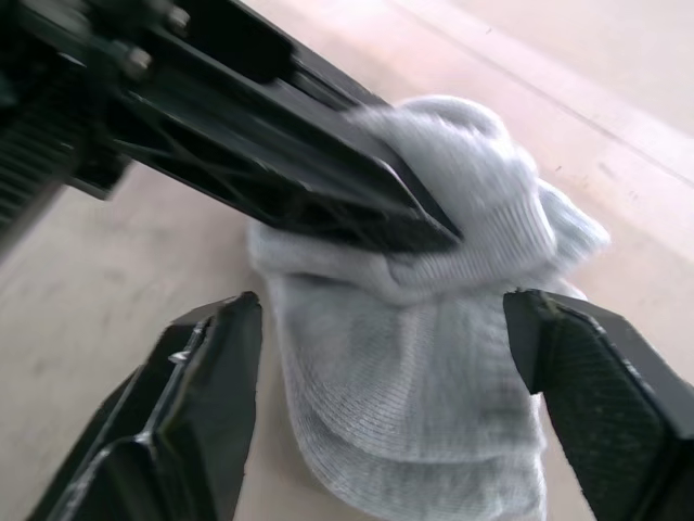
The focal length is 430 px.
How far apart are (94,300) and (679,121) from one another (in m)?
0.223

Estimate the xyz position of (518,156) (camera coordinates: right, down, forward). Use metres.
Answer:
(0.041, -0.024, 0.101)

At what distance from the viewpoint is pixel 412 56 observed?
0.580 feet

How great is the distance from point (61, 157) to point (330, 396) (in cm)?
7.3

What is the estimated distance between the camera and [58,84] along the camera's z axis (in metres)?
0.075

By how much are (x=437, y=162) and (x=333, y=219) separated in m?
0.029

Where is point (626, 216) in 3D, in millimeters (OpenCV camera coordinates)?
(97, -14, 145)

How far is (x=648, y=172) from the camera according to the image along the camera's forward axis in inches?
6.11

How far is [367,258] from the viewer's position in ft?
0.349

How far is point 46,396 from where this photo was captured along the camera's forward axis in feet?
0.367

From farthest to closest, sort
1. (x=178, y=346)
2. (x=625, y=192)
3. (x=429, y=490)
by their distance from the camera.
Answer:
(x=625, y=192) > (x=429, y=490) > (x=178, y=346)

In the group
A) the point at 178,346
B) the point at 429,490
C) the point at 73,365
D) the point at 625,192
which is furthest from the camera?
the point at 625,192

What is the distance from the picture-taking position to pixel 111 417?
5.9 cm

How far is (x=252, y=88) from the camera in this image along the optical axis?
0.079m

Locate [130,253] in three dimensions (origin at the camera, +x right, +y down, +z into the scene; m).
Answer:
(-0.068, -0.001, 0.132)

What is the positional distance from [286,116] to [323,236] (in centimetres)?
3.2

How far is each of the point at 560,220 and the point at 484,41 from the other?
11.0cm

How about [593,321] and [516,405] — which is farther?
[516,405]

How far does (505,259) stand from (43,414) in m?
0.125

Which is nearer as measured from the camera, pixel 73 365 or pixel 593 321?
pixel 593 321

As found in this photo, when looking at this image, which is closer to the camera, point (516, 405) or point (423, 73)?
point (516, 405)

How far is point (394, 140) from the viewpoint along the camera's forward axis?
0.331ft

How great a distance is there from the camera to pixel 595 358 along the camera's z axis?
0.225 feet
